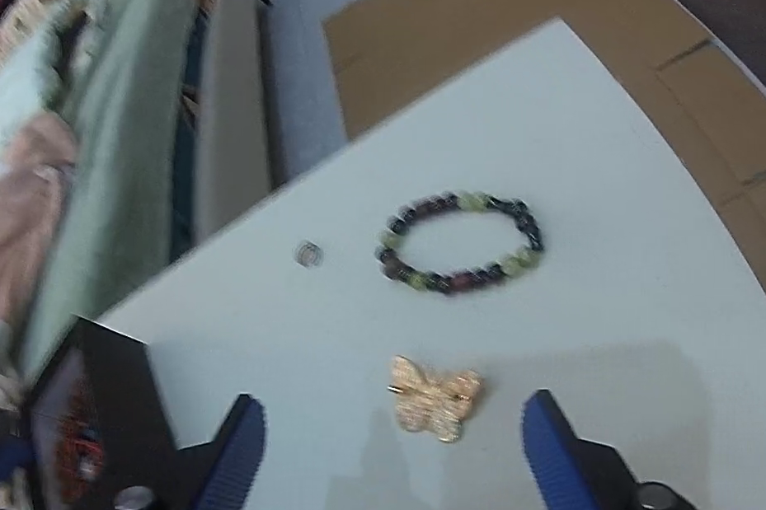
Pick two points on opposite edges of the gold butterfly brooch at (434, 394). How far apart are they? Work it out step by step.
True size ≈ 2.6 cm
Edges: (427, 433), (439, 372)
Size in the image = √((439 - 427)² + (433 - 372)²) = 62 px
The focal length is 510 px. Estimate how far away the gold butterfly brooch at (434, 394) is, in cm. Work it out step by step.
Distance = focal length · true size / size in the image = 510 · 2.6 / 62 = 21.4 cm
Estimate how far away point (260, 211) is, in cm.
31.0
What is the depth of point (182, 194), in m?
0.669
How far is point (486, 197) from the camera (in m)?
0.220
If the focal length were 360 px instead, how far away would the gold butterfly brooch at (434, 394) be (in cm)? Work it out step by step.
Distance = focal length · true size / size in the image = 360 · 2.6 / 62 = 15.1 cm
